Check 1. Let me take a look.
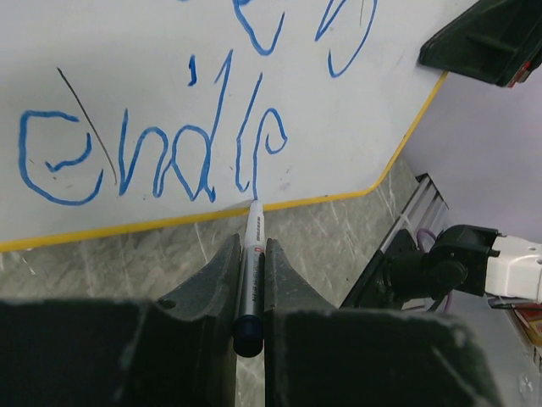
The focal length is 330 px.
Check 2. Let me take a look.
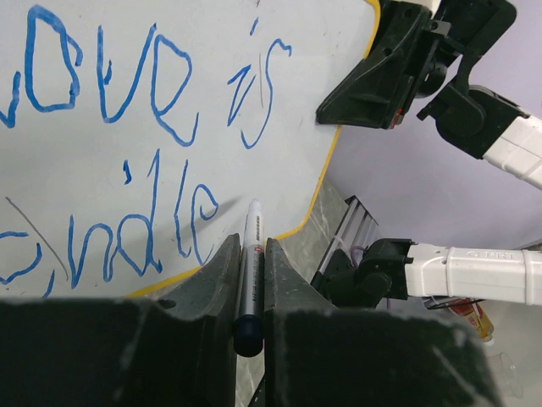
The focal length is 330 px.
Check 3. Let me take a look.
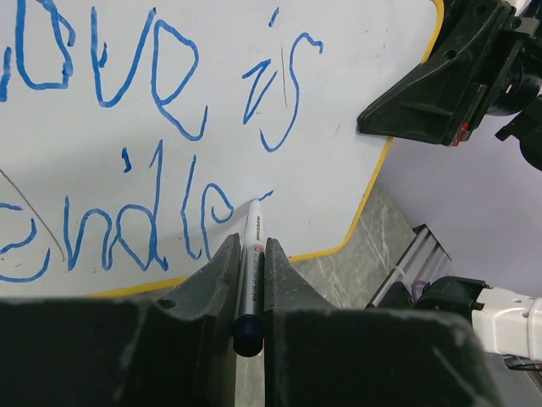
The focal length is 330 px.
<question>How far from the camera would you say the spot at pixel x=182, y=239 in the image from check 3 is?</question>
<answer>The depth of the spot at pixel x=182, y=239 in the image from check 3 is 0.199 metres.</answer>
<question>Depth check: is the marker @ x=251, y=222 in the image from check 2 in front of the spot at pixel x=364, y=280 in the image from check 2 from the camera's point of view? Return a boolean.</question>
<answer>true</answer>
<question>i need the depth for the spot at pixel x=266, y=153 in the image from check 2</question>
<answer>The photo places the spot at pixel x=266, y=153 in the image from check 2 at a depth of 0.241 metres.</answer>
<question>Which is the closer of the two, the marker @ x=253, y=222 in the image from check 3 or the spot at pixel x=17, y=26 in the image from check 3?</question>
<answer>Of the marker @ x=253, y=222 in the image from check 3 and the spot at pixel x=17, y=26 in the image from check 3, the camera is closer to the spot at pixel x=17, y=26 in the image from check 3.</answer>
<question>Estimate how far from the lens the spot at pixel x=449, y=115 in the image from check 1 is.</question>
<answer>The camera depth at the spot at pixel x=449, y=115 in the image from check 1 is 0.616 metres.</answer>
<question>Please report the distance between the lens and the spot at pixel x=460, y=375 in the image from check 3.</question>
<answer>The spot at pixel x=460, y=375 in the image from check 3 lies at roughly 0.031 metres from the camera.</answer>
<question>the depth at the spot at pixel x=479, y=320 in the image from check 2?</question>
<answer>Measured from the camera, the spot at pixel x=479, y=320 in the image from check 2 is 0.842 metres away.</answer>
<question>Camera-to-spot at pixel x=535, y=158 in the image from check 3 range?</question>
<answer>The spot at pixel x=535, y=158 in the image from check 3 has a depth from the camera of 0.282 metres.</answer>
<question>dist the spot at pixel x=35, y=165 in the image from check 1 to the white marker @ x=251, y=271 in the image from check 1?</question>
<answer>The real-world distance between the spot at pixel x=35, y=165 in the image from check 1 and the white marker @ x=251, y=271 in the image from check 1 is approximately 0.087 metres.</answer>
